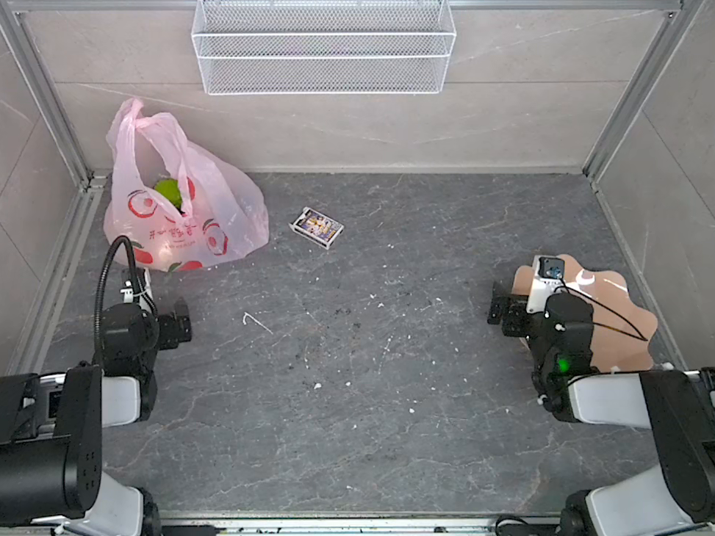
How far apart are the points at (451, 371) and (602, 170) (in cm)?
65.0
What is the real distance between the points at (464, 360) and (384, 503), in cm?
27.6
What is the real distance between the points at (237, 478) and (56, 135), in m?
0.795
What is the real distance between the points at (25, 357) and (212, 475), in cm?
43.6
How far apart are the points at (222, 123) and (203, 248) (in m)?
0.300
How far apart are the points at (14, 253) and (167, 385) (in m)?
0.402
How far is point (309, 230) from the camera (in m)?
1.103
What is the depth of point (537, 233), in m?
1.127
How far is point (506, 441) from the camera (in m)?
0.855
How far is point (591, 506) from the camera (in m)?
0.649
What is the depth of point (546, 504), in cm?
80.1
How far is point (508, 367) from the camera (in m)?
0.933
